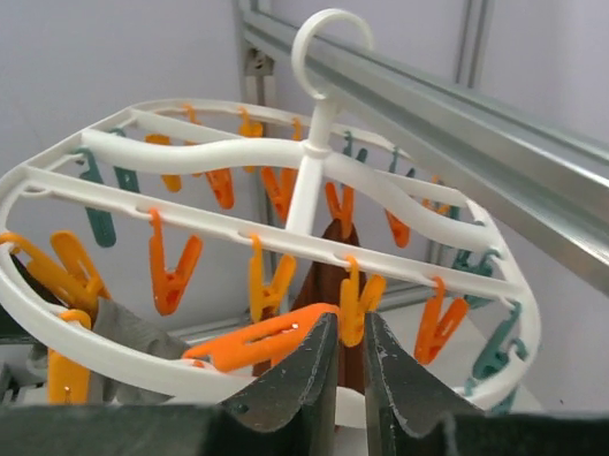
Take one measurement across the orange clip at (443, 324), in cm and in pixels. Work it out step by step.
Real size ≈ 2.6 cm
Edges: (423, 318), (456, 329)
Size in pixels = √((456 - 423)² + (329 - 318)²) = 35 px
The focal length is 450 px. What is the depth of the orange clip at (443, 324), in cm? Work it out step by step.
Distance = focal length × real size / size in pixels = 450 × 2.6 / 35 = 33.4 cm
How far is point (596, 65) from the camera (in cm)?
48.4
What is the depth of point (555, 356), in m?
0.640
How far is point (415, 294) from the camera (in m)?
0.844
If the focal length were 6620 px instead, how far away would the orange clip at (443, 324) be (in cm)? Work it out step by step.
Distance = focal length × real size / size in pixels = 6620 × 2.6 / 35 = 491.8 cm
